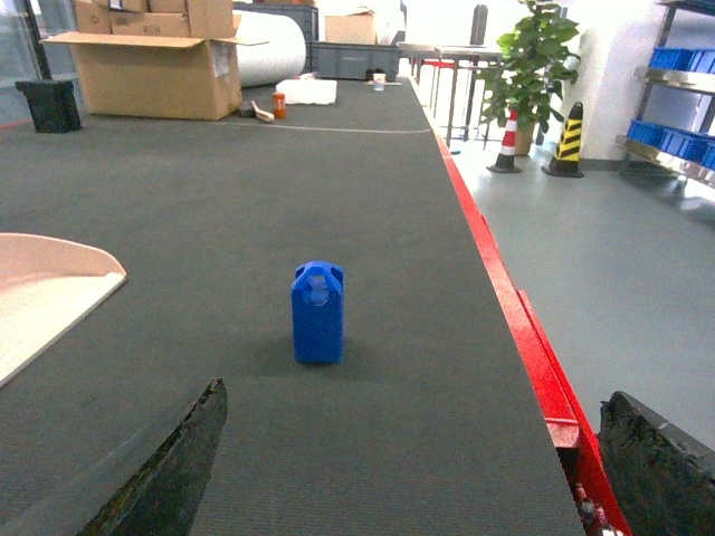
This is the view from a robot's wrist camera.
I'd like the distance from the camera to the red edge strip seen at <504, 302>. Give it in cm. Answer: 54.6
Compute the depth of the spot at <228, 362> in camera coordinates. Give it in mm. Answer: 427
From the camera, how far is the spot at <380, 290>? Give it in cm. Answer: 56.1
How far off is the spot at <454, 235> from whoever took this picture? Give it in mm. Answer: 730
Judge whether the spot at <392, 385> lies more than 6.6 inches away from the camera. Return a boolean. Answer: True
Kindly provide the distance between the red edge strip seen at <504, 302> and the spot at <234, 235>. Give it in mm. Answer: 418
